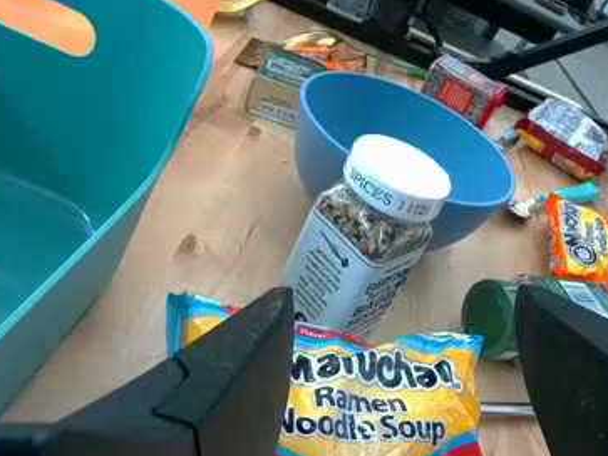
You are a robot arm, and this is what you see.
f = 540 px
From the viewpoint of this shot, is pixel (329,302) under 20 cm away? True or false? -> false
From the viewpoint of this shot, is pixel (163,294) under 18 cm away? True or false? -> false
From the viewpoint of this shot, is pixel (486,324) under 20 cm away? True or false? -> false
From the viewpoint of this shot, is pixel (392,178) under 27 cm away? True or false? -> true
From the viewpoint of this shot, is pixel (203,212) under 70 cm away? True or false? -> true
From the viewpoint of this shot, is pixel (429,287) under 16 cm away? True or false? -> false
